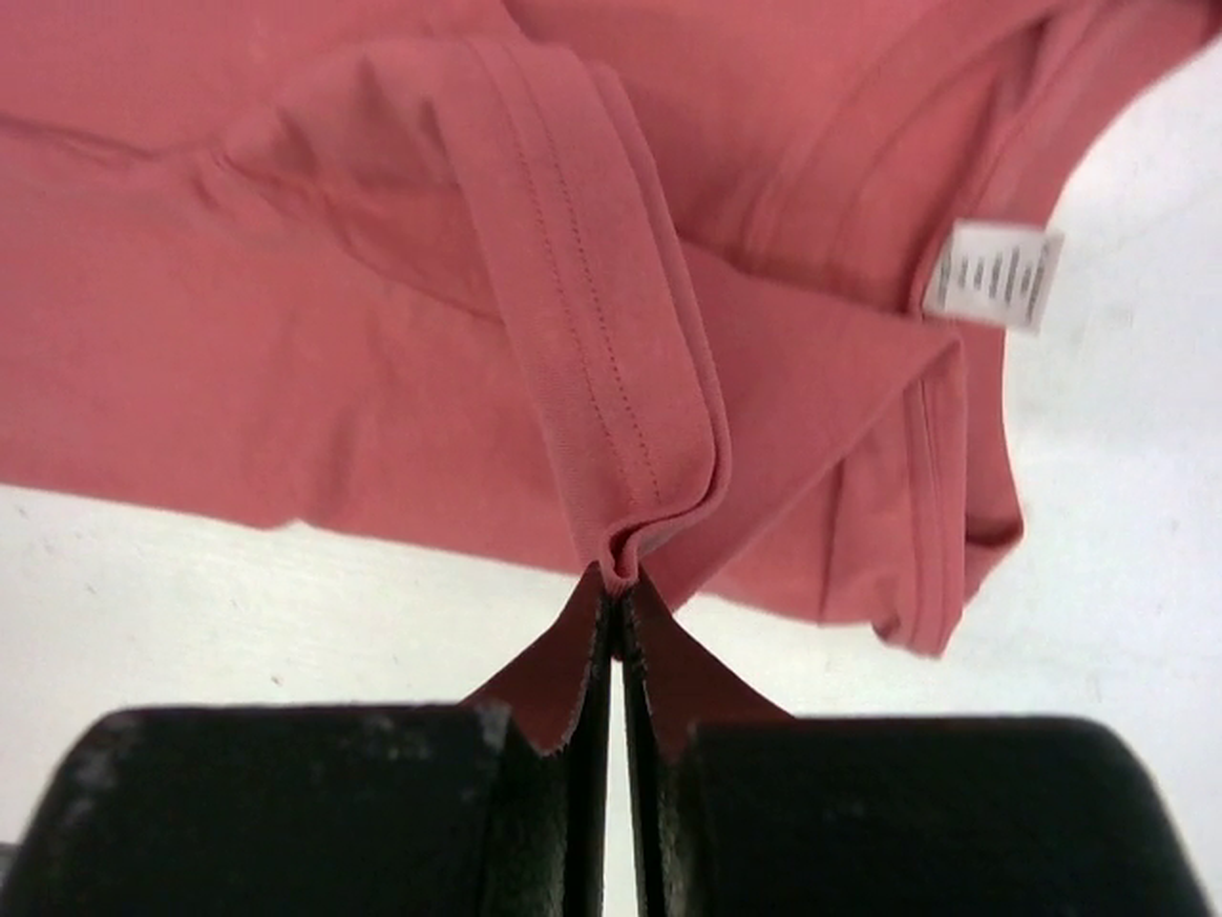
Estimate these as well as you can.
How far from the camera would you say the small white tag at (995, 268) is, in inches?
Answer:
The depth is 7.7 inches.
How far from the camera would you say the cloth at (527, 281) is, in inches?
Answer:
The depth is 5.9 inches.
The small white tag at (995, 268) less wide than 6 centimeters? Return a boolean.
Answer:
True
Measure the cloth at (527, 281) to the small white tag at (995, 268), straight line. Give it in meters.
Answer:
Best guess: 0.127 meters.
